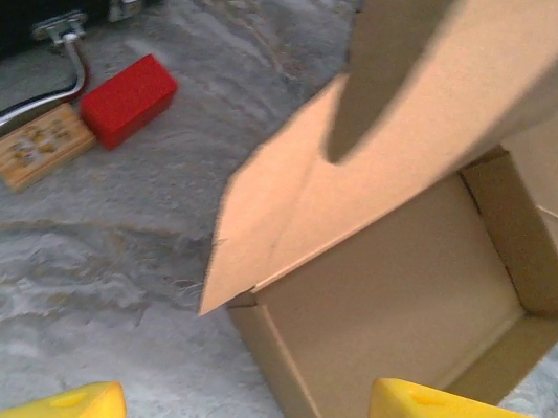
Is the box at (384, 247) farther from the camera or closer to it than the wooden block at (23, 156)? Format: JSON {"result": "farther"}
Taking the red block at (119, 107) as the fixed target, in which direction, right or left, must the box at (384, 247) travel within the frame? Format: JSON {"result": "left"}
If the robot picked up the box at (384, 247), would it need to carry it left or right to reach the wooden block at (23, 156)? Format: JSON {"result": "left"}
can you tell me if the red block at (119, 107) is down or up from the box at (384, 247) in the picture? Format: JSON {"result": "up"}
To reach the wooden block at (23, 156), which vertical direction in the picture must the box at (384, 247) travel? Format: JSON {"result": "up"}
